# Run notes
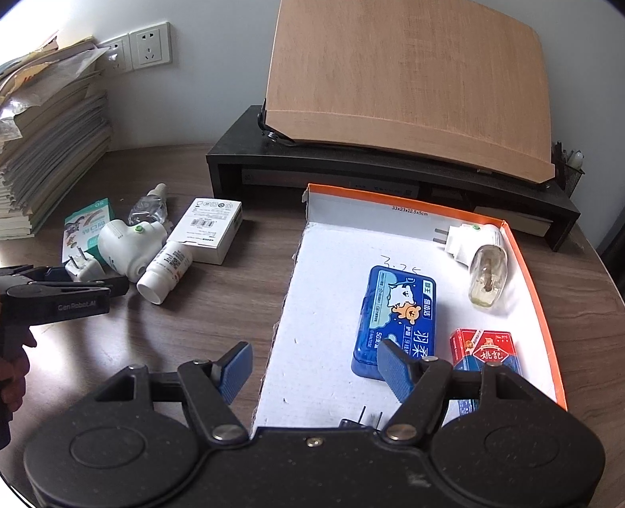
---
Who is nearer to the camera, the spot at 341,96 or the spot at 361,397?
The spot at 361,397.

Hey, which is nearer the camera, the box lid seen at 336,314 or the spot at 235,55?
The box lid seen at 336,314.

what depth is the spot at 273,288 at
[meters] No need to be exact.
Around 0.27 m.

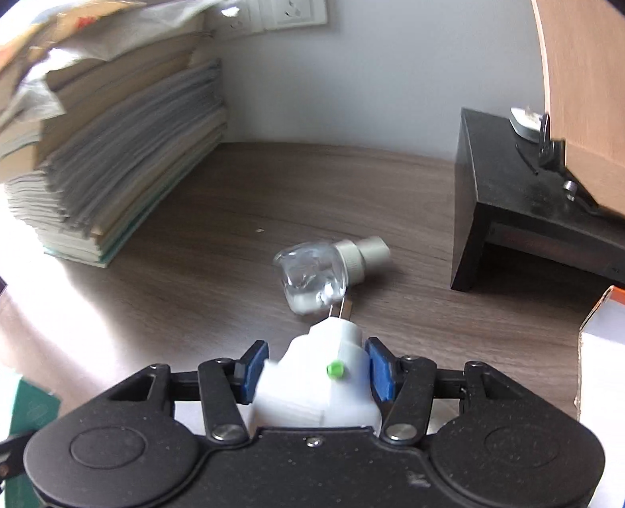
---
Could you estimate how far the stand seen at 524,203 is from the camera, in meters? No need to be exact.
Around 0.14 m.

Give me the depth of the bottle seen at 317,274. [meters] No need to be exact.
Around 0.18 m.

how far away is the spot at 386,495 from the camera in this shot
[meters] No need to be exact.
Around 0.04 m.

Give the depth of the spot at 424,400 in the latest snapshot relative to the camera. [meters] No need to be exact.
Around 0.07 m.

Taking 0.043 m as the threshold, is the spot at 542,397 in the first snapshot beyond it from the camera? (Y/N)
Y.

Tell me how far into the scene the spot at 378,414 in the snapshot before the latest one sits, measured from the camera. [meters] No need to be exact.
Around 0.18 m.

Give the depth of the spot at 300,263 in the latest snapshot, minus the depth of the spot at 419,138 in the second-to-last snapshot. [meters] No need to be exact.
-0.10 m.

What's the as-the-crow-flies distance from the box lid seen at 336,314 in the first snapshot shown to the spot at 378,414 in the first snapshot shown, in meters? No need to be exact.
Around 0.09 m.

